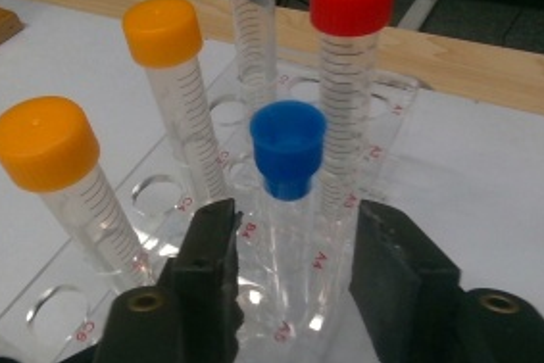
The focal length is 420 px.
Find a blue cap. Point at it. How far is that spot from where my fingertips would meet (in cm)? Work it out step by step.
Where the fingertips would meet: pixel (288, 244), depth ≈ 11.2 cm
Blue cap: pixel (287, 123), depth ≈ 8.6 cm
Ahead = object depth - fingertip depth = 8.6 - 11.2 = -2.6 cm
Right of the fingertips ≈ -0.2 cm
Down from the fingertips ≈ -2.7 cm
Distance = √(ahead² + right² + down²) = √((-2.6)² + (-0.2)² + (-2.7)²) = 3.8 cm
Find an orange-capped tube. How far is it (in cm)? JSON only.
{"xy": [45, 146], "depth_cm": 8.7}
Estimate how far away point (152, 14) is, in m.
0.11
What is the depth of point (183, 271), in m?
0.07
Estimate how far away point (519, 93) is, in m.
0.29
